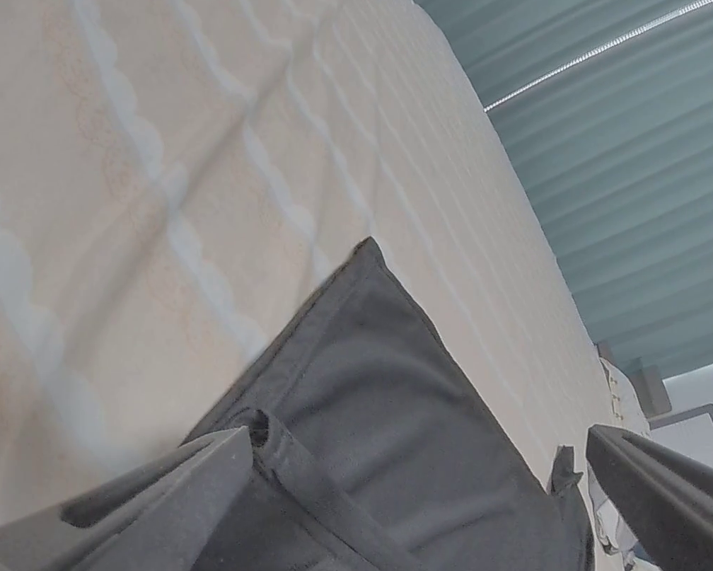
Query: Distance of the spot at pixel <600, 393> from the lens in centimeters?
Result: 104.0 cm
Query: Estimate depth: the spot at pixel <310, 341>. (Unit: centimeters)
Result: 19.5 cm
Query: Am I right that the spot at pixel <544, 390> is closer to the camera than the spot at pixel <696, 225>, or not? (yes/no)
Result: yes
Query: How much farther from the viewer is the spot at pixel <508, 234> than the spot at pixel <351, 243> in centimeters?
Result: 42.0 cm
